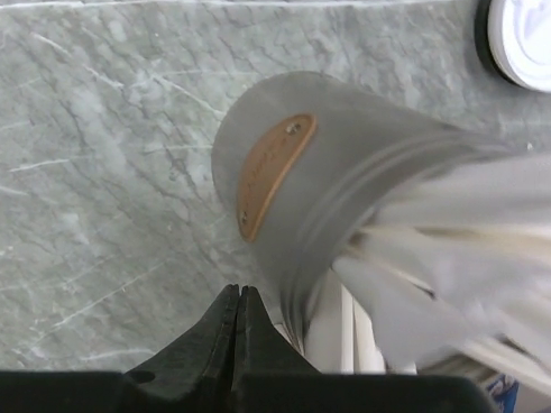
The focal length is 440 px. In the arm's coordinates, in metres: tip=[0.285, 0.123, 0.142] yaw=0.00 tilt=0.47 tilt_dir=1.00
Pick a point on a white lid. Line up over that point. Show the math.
White lid: at (547, 18)
Going straight down, the gripper lands at: (189, 172)
Error right in the image ≈ 0.208 m
Error up in the image ≈ 0.081 m
Image right, in the arm's axes = (cos(yaw), sin(yaw)) = (cos(0.00), sin(0.00)) = (1.000, 0.000)
Image up, in the arm's axes = (-sin(yaw), cos(yaw)) = (0.000, 1.000)
Move = error right × image right + error up × image up = 0.208 × (1.000, 0.000) + 0.081 × (0.000, 1.000) = (0.208, 0.081) m
Target = tip + move = (0.285, 0.123) + (0.208, 0.081) = (0.493, 0.204) m
Distance to move = √(0.208² + 0.081²) = 0.223 m
Lined up before the move (within 0.02 m)? 0.223 ≥ 0.02, so no
